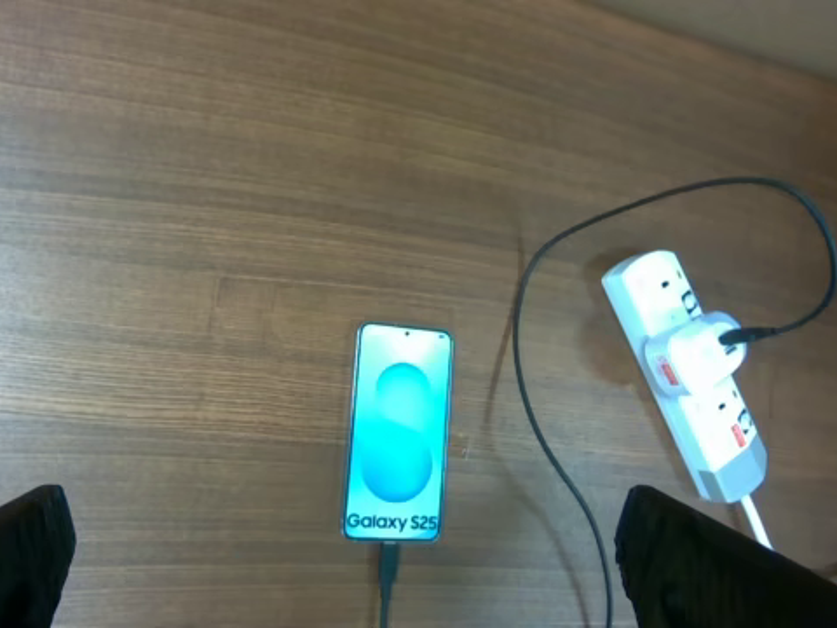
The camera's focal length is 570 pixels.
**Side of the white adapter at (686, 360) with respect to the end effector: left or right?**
Right.

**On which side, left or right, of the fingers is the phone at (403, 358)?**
Right.

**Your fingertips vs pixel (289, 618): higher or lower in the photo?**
Higher.

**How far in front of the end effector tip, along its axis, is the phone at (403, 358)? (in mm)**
Approx. 274 millimetres.

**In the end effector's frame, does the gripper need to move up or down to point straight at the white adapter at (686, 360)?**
Down.

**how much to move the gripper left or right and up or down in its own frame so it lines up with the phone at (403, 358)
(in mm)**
37 millimetres right and 130 millimetres down.

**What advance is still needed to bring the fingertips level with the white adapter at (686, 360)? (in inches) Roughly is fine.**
Approx. 11 inches.

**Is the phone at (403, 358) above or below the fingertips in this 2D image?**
Above.

